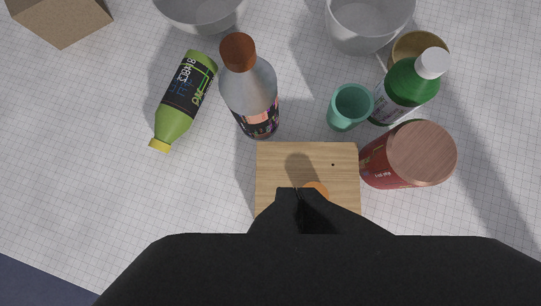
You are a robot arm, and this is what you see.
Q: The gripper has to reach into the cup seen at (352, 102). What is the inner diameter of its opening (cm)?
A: about 4.6 cm
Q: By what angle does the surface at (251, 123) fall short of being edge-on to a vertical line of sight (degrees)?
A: about 0 degrees
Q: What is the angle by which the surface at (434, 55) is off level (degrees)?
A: about 0 degrees
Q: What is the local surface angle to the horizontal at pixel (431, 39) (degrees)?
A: about 80 degrees
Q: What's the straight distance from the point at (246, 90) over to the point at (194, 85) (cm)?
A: about 15.5 cm
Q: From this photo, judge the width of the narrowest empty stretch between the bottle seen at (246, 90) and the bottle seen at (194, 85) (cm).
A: about 6.1 cm
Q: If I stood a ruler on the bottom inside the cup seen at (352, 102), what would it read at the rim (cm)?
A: about 5.9 cm
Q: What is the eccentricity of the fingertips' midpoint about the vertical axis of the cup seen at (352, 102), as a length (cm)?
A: about 15.6 cm
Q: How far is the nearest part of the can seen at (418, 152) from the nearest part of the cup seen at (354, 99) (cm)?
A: about 2.9 cm
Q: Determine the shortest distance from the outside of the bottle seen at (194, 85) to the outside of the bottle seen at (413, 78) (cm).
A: about 23.9 cm
